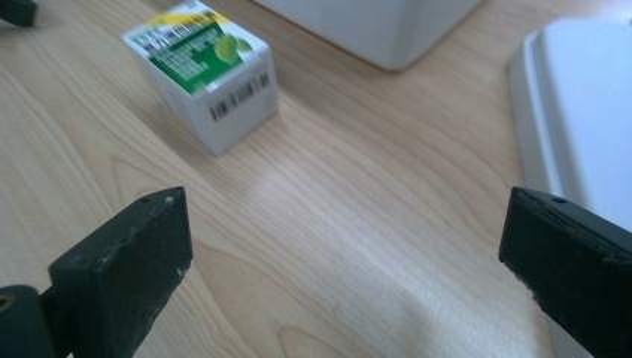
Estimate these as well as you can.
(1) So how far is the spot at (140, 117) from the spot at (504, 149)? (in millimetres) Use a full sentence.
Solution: The direct distance between the spot at (140, 117) and the spot at (504, 149) works out to 209 millimetres.
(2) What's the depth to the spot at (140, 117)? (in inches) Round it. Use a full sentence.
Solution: The camera sees the spot at (140, 117) at a depth of 8 inches.
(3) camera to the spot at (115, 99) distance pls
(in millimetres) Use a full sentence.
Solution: Seen from the camera, the spot at (115, 99) lies at a depth of 201 millimetres.
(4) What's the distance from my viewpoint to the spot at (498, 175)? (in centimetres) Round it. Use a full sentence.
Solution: In this image, the depth of the spot at (498, 175) is roughly 17 centimetres.
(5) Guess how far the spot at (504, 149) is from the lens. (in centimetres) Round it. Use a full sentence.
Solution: The distance from the camera to the spot at (504, 149) is 18 centimetres.
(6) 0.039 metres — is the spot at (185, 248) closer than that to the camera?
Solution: no
